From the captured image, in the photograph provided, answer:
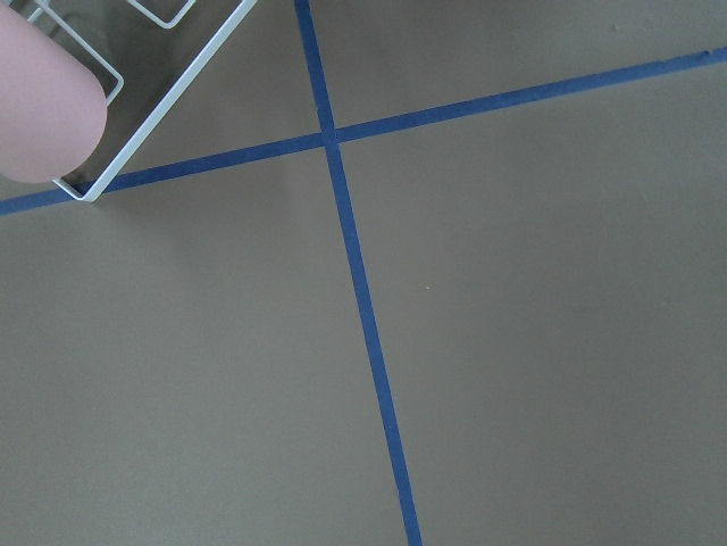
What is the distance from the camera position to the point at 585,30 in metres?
0.36

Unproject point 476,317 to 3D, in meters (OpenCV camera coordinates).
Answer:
(0.079, 0.029, 0.371)

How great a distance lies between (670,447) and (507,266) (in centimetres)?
17.7

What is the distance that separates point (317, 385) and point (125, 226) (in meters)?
0.17

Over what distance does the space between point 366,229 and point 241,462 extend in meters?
0.19

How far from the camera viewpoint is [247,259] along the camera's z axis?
0.37 meters

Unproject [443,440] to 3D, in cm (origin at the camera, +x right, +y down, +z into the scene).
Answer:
(5.7, 11.7, 37.6)

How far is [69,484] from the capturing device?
0.38 metres

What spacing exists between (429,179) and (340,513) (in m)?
0.25

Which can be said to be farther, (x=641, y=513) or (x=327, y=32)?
(x=641, y=513)

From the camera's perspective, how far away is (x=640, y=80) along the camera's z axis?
361 millimetres

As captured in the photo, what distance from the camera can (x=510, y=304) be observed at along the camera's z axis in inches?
14.58

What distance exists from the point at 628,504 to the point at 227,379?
11.87 inches

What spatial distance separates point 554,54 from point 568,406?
0.24 m

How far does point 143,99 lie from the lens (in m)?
0.36

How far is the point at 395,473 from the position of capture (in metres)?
0.38

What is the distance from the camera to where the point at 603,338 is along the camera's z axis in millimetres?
372

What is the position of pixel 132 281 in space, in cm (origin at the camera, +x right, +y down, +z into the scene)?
(-16.1, 0.4, 36.7)

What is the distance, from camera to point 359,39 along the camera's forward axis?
0.36 meters
